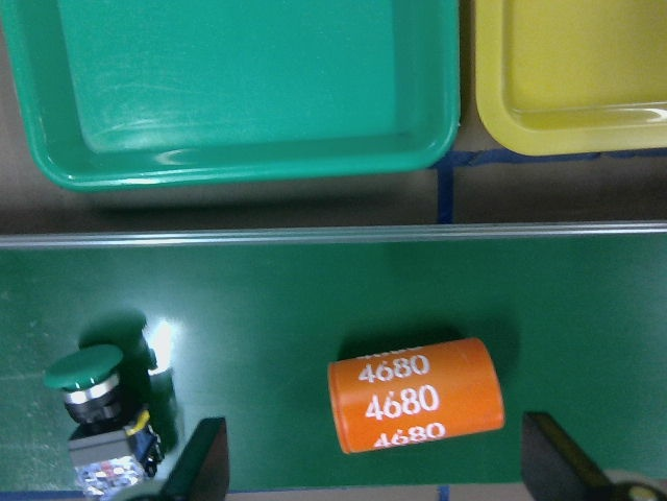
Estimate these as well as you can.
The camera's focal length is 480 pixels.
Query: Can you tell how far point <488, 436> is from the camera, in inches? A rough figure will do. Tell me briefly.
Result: The camera is separated from point <488, 436> by 11 in.
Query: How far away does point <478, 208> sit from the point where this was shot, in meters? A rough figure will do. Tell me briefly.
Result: The camera is separated from point <478, 208> by 0.31 m.
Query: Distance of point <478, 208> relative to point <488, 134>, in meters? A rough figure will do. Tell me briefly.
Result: The actual distance between point <488, 134> and point <478, 208> is close to 0.05 m.
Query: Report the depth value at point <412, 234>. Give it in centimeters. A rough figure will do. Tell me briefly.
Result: The camera is separated from point <412, 234> by 25 cm.
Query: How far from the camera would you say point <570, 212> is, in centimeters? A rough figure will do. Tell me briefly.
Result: The distance between the lens and point <570, 212> is 31 cm.
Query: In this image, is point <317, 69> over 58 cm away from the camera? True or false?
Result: False
